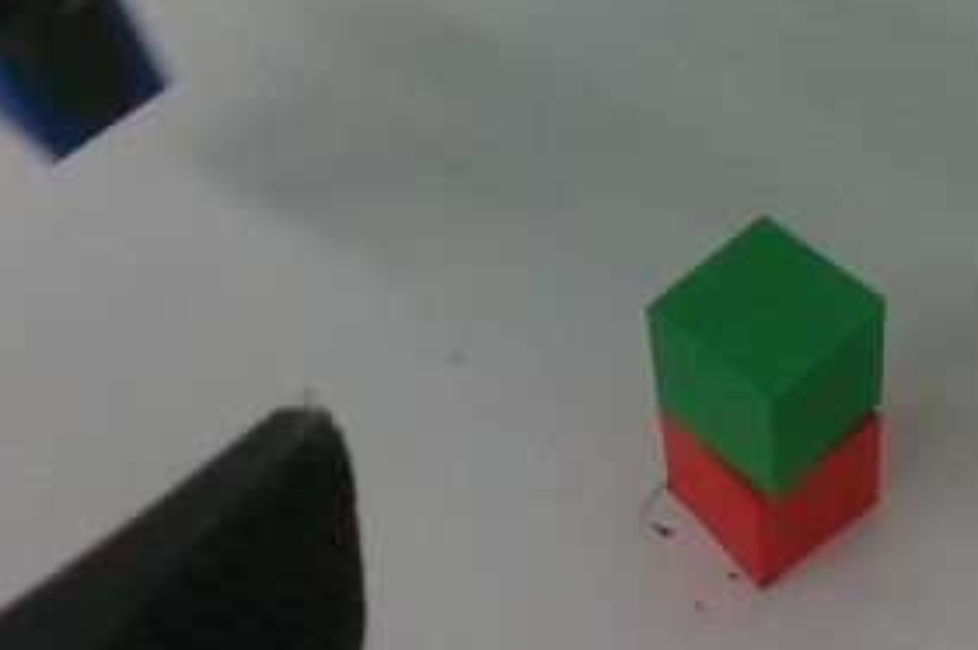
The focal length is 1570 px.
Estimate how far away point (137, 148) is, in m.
0.647
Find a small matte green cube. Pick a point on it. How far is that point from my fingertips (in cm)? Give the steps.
Where the fingertips would meet: at (825, 546), depth ≈ 11.9 cm
Small matte green cube: at (770, 319), depth ≈ 44.6 cm
Forward = object depth − fingertip depth = 44.6 − 11.9 = 32.7 cm
Right of the fingertips ≈ 0.5 cm
Down from the fingertips ≈ 2.4 cm
Straight-line distance = √(forward² + right² + down²) = √(32.7² + 0.5² + 2.4²) = 32.8 cm
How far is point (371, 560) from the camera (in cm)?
51.2
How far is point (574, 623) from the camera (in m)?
0.496
